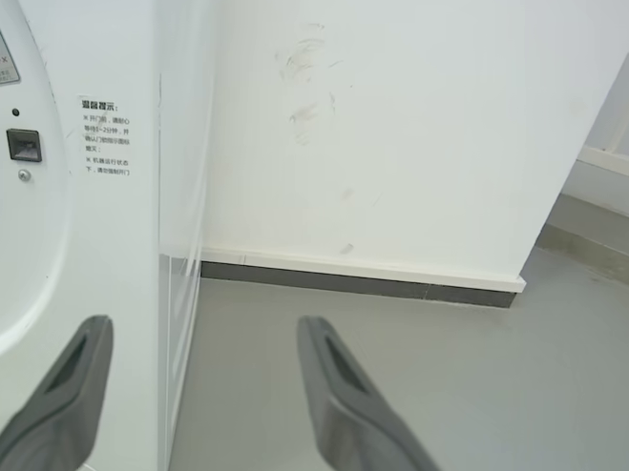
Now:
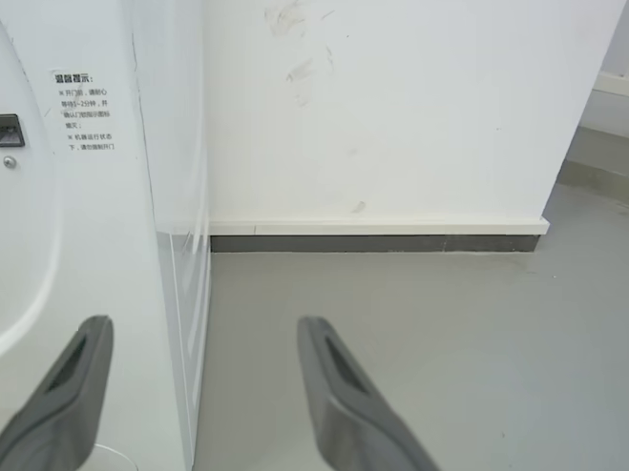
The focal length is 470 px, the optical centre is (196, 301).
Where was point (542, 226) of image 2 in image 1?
[519, 284]
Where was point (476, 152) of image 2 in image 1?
[463, 208]
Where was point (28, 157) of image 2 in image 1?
[43, 173]
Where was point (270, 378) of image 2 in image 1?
[248, 408]
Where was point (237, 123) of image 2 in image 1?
[238, 156]
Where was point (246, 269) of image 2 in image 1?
[232, 298]
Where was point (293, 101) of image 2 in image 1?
[294, 141]
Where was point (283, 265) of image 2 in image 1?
[269, 297]
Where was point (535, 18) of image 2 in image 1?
[528, 90]
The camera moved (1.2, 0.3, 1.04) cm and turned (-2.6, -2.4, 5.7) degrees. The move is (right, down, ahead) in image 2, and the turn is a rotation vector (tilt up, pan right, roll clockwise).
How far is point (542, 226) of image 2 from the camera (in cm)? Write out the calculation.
Match in image 1: (519, 284)
Lens distortion: too large to triangulate
Depth ≈ 93.5 cm
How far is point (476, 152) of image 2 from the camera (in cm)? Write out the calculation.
Match in image 1: (463, 208)
Lens distortion: small
Corrected for the turn = (463, 208) rotated by (2.6, 2.4, -5.7) degrees = (481, 155)
Shift in x = 481 - 476 = 5 px, too small to triangulate
Depth ≈ 86.5 cm
